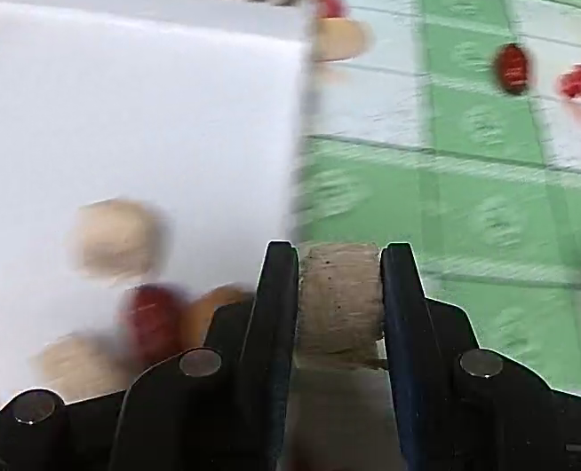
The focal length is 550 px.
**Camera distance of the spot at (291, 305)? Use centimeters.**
10.4 centimeters

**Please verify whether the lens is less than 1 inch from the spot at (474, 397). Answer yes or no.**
No

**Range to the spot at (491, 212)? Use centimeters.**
21.0 centimeters

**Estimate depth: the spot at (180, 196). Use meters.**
0.199 meters

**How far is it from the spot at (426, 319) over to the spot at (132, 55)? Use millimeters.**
193 millimeters

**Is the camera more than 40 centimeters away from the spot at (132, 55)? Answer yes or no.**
No

